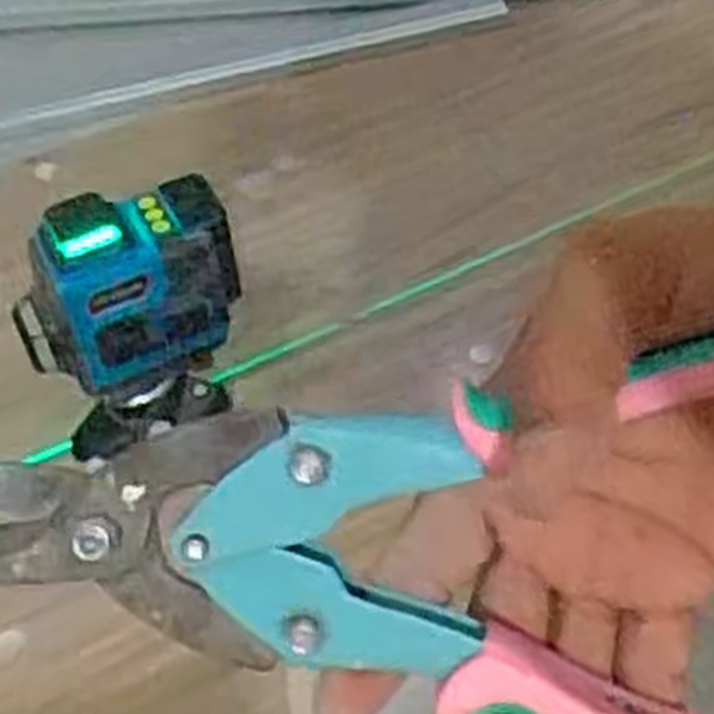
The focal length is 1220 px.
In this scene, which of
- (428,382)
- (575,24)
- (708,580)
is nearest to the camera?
(708,580)

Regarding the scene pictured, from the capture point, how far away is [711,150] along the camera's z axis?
101.6 centimetres

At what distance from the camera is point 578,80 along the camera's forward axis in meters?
1.074

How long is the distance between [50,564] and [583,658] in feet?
0.453

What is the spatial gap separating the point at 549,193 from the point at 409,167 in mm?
121

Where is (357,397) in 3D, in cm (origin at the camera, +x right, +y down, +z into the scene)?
(0.0, 3.0, 90.2)

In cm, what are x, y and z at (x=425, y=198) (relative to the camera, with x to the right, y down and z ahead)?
(5.7, -13.2, 101.6)

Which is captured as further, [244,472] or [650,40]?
[650,40]

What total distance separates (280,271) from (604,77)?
0.359 metres

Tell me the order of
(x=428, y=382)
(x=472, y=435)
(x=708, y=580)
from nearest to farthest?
(x=472, y=435) < (x=708, y=580) < (x=428, y=382)

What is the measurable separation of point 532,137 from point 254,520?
817mm

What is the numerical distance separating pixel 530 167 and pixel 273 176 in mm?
218

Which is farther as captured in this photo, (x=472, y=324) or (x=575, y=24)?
(x=575, y=24)

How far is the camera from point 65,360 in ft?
2.390

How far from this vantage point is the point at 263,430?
0.286 meters

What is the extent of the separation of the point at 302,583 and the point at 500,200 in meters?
0.759

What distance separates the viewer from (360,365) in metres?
0.901

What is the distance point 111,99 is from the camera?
106.9 centimetres

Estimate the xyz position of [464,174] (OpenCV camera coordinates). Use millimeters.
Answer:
(92, -155, 1037)

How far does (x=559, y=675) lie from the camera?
11.82 inches

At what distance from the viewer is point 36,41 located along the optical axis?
1171 mm

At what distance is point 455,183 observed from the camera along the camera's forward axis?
40.53 inches
